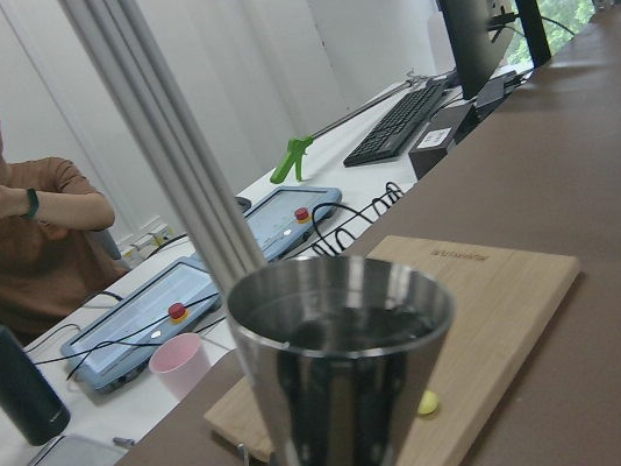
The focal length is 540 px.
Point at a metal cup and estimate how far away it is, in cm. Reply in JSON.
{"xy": [340, 337], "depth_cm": 17.1}
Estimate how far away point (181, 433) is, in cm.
54.4
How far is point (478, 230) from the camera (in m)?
0.672
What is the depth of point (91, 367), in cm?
89.1
